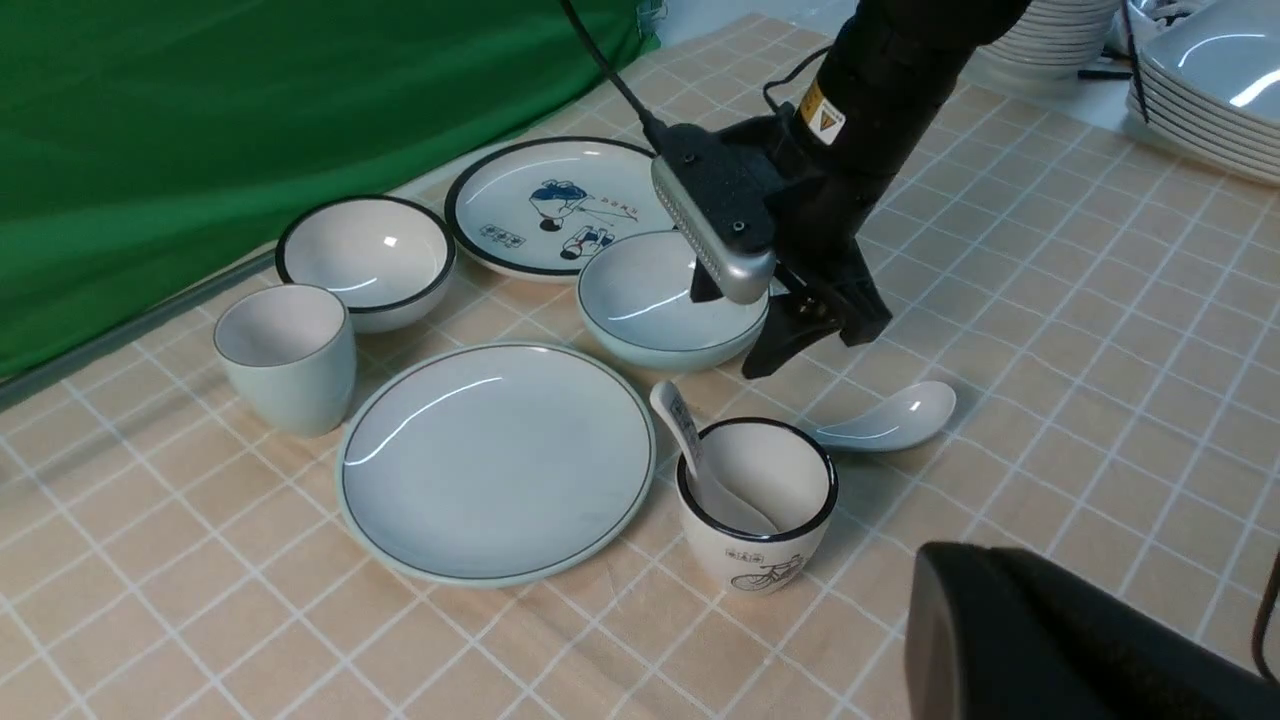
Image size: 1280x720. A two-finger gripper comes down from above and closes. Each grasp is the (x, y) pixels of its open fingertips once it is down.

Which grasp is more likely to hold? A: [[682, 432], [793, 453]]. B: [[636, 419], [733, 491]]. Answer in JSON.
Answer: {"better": "B", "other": "slips"}

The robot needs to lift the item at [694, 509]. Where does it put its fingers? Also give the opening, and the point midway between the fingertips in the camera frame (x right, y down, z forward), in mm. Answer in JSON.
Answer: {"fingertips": [[614, 462], [734, 412]], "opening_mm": 68, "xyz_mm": [16, 32, 436]}

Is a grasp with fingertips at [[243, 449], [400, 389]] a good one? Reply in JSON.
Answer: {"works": false, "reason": "slips"}

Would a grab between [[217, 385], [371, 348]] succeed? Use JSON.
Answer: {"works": true}

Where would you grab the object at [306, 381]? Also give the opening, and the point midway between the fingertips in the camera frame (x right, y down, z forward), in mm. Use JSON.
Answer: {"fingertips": [[215, 390], [372, 343]], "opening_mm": 90, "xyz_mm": [-204, -3, 532]}

